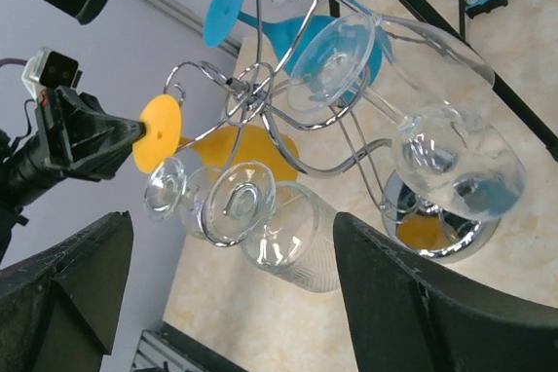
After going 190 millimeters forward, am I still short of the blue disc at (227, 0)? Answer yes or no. yes
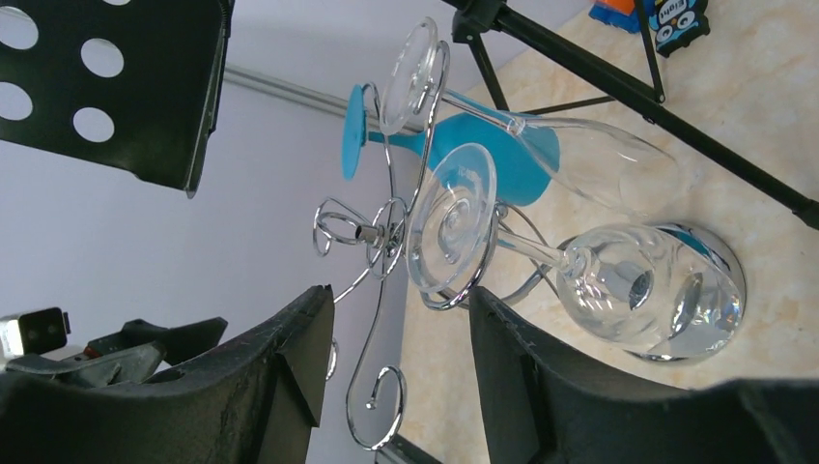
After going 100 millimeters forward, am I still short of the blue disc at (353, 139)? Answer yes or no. yes
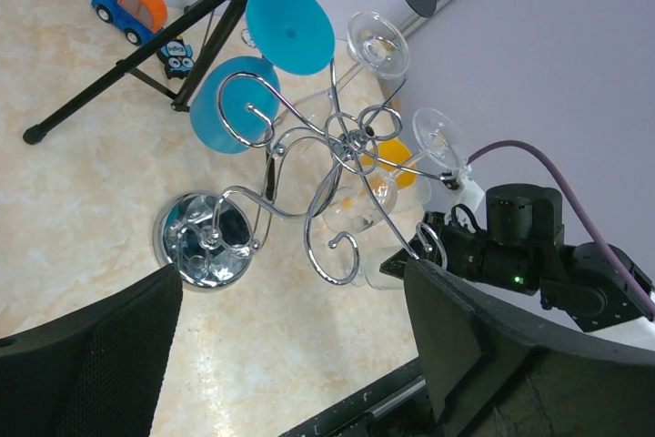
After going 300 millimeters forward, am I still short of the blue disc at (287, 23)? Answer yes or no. no
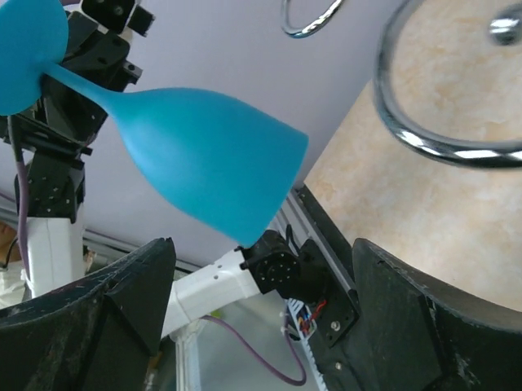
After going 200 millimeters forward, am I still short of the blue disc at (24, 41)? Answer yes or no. no
